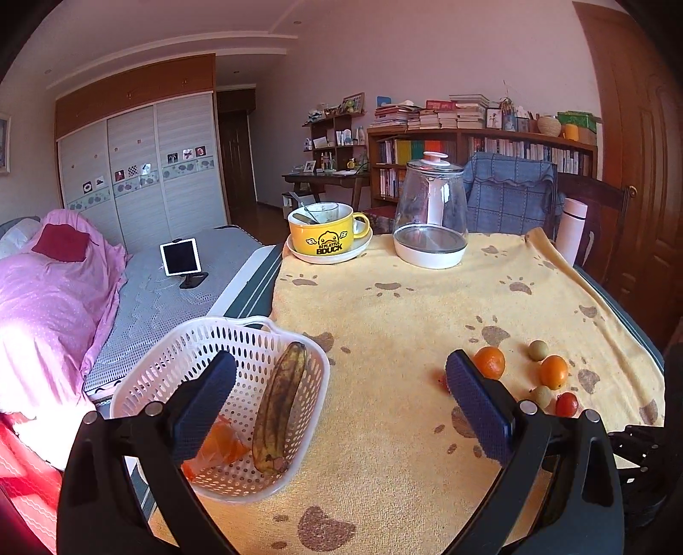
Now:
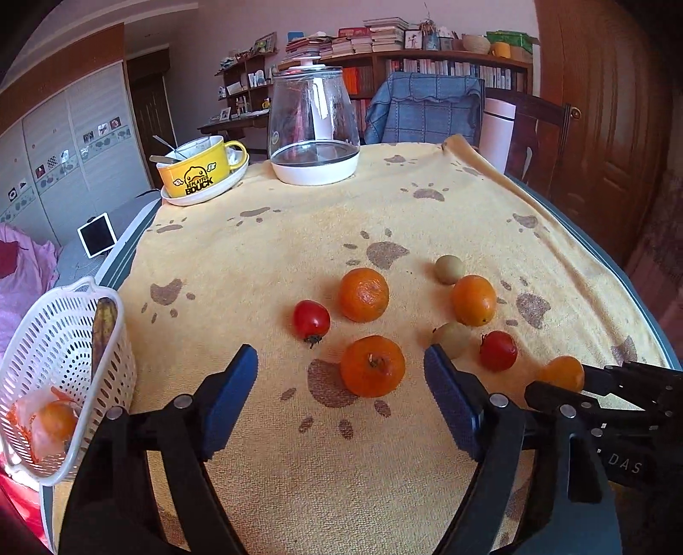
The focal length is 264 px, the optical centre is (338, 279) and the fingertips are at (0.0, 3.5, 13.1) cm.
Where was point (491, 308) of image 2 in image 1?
[564, 378]
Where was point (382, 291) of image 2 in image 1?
[503, 363]
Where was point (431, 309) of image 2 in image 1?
[525, 376]
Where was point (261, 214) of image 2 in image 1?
[397, 290]
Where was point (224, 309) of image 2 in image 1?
[379, 366]
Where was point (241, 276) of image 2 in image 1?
[390, 341]
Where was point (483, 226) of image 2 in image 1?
[558, 317]
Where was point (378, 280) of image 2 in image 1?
[502, 356]
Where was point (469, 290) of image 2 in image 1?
[552, 366]
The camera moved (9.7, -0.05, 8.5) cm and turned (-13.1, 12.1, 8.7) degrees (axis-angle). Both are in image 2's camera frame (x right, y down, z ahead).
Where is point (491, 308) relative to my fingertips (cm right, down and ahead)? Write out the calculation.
Same point in image 1: (564, 378)
Lens distortion: too large to triangulate
Depth by eye: about 17.6 cm
Right of the camera: about 11.6 cm
Down from the camera: about 2.2 cm
From the fingertips = (right, down, depth) - fingertips = (11.6, 2.2, 17.6) - (0.0, 3.5, 13.1) = (11.6, -1.3, 4.5) cm
Between the fingers? no
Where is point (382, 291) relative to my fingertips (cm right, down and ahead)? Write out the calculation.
Same point in image 1: (503, 363)
Lens distortion: too large to triangulate
Depth by eye: about 19.1 cm
Right of the camera = (x - centre x) * depth / focal length = (382 - 338) * 19.1 / 264 = 3.2 cm
Down from the camera = (y - centre y) * depth / focal length = (291 - 279) * 19.1 / 264 = 0.9 cm
From the fingertips = (right, down, depth) - fingertips = (3.2, 0.9, 19.1) - (0.0, 3.5, 13.1) = (3.2, -2.6, 6.0) cm
Between the fingers? no
